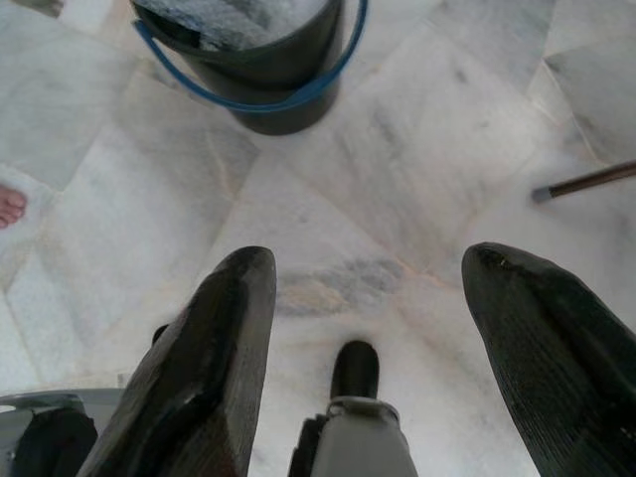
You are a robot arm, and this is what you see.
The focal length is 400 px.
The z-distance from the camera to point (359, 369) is 24 inches.
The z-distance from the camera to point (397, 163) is 27 inches.
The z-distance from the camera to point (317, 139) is 28 inches.
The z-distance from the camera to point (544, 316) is 3 inches.
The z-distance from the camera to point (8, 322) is 28 inches.
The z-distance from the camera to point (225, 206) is 27 inches.
